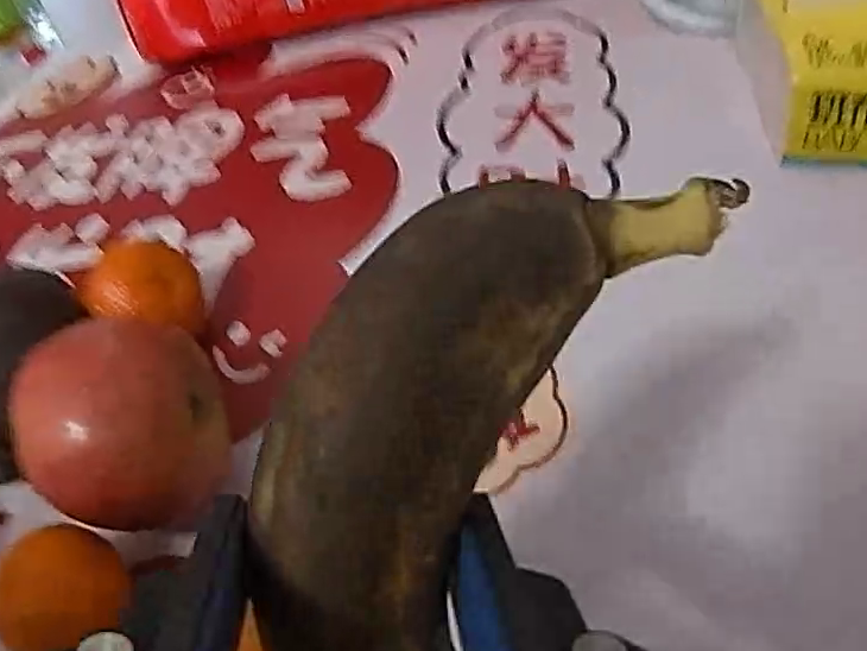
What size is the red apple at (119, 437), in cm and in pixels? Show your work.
Actual span ≈ 6.1 cm
Edges: (108, 318), (129, 529)
Span in the image = √((129 - 108)² + (529 - 318)²) = 212 px
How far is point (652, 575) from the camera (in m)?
0.180
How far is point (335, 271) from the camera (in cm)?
28.7
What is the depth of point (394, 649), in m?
0.104
